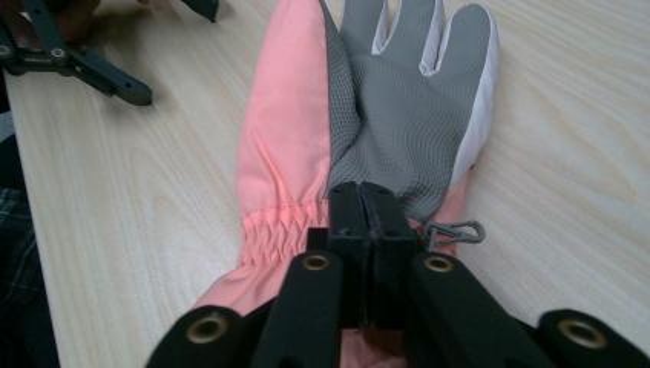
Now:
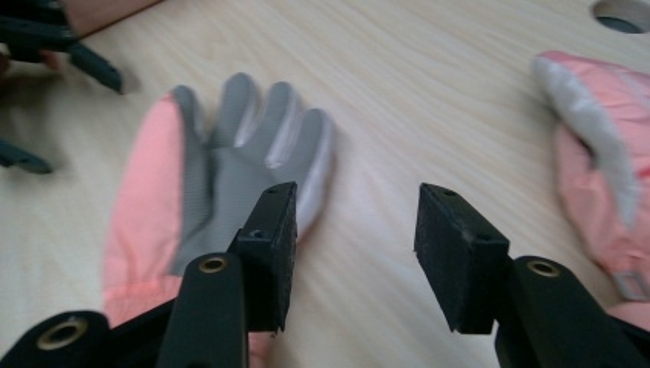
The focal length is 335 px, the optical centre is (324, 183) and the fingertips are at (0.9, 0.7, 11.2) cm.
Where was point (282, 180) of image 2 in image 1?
[441, 90]
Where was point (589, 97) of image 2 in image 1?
out of view
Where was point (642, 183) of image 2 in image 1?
out of view
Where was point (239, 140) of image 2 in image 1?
[375, 47]
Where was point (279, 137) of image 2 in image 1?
[429, 41]
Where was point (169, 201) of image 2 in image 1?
[315, 109]
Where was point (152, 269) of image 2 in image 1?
[306, 190]
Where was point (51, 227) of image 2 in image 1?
[157, 160]
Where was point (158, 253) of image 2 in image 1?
[311, 172]
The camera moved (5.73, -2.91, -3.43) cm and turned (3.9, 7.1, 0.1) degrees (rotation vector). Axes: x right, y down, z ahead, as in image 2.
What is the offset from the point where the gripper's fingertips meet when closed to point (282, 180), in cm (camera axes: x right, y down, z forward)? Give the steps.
Match in image 1: (441, 90)
Lens distortion: small
Without the rotation = (441, 90) rotated by (-3.9, -7.1, -0.1) degrees = (395, 117)
Parallax in x = 395 - 282 = 113 px
Pixels from centre = 395 - 324 = 71 px
Depth = (focal length × move right - pixels from centre × move ahead) / parallax = (335 × 5.73 - 71 × (-3.43)) / 113 = (1919.55 - (-243.53)) / 113 = 2163.08 / 113 = 19.1 cm
Right of the camera = (x - centre x) × depth / focal length = (282 - 324) × 19.1 / 335 = -2.4 cm
Down from the camera = (y - centre y) × depth / focal length = (180 - 183) × 19.1 / 335 = -0.2 cm
From the fingertips = (right, down, depth) - fingertips = (-2.4, -0.2, 19.1) - (0.9, 0.7, 11.2) = (-3.3, -0.9, 7.9) cm
If I closed now, would that point be between the fingertips? no
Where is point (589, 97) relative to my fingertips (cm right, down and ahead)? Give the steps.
Match in image 1: out of view, so can't triangulate
Depth ≈ 16.8 cm
Right of the camera ≈ 13.5 cm
Down from the camera ≈ -4.4 cm
From the fingertips = (right, down, depth) - fingertips = (13.5, -4.4, 16.8) - (0.9, 0.7, 11.2) = (12.6, -5.1, 5.6) cm
If I closed now, would that point be between the fingertips? no
